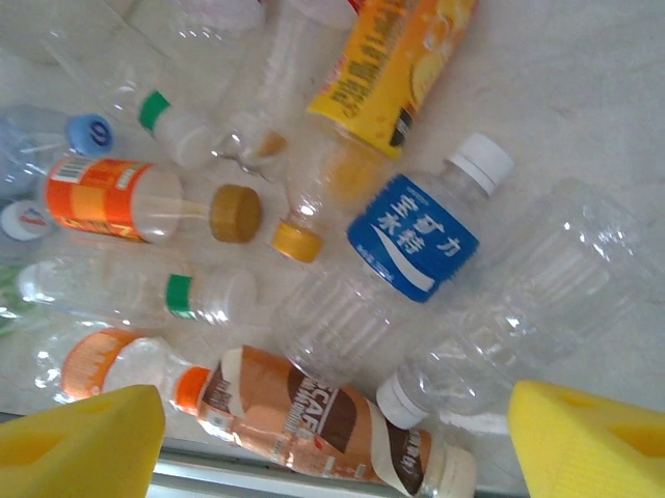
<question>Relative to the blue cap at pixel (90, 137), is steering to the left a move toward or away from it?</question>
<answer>Toward.</answer>
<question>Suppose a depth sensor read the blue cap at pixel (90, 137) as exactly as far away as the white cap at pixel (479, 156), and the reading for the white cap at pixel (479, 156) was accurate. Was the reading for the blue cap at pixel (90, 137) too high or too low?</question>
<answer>Too low.</answer>
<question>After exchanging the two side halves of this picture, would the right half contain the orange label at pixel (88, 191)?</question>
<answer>Yes.</answer>
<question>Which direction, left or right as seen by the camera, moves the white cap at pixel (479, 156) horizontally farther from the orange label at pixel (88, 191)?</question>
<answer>Right.</answer>
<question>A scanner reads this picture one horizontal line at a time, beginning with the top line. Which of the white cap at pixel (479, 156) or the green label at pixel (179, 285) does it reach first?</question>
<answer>The white cap.</answer>
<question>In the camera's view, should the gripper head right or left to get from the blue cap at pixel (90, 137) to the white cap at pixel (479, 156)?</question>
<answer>Right.</answer>
